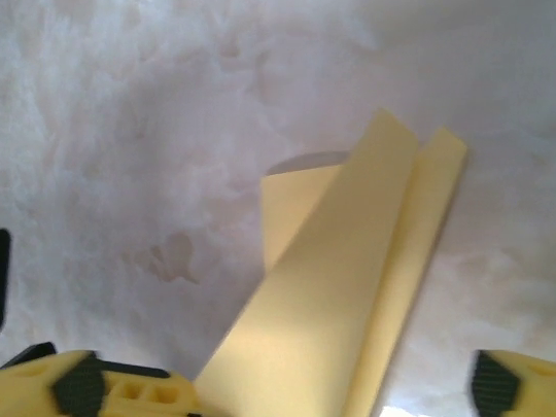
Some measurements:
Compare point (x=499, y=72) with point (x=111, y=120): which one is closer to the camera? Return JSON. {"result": "point (x=499, y=72)"}
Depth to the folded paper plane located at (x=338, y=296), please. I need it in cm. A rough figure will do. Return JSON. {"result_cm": 12}
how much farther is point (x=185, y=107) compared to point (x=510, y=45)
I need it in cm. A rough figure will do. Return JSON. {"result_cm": 10}
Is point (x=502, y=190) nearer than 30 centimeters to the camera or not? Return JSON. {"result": true}
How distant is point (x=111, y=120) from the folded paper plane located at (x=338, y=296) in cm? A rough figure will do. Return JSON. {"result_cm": 21}
